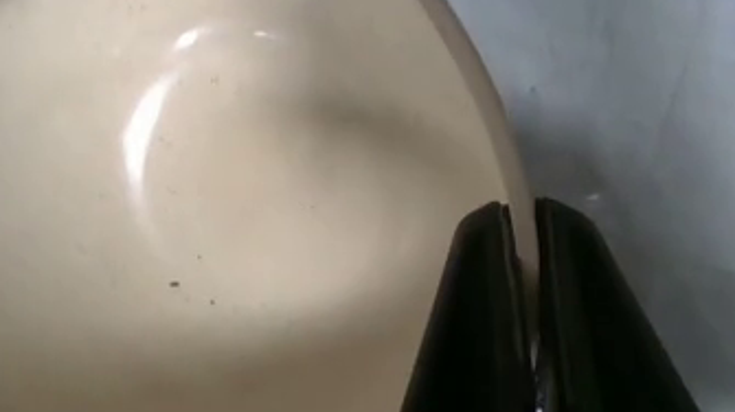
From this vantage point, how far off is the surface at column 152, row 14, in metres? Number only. 0.175
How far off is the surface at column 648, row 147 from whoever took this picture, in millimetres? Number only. 630
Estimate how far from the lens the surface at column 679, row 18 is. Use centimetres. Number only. 60.8
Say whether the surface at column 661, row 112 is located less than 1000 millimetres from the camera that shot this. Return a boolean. True
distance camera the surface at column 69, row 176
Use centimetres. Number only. 19.3
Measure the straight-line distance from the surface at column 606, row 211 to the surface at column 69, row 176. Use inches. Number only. 21.6
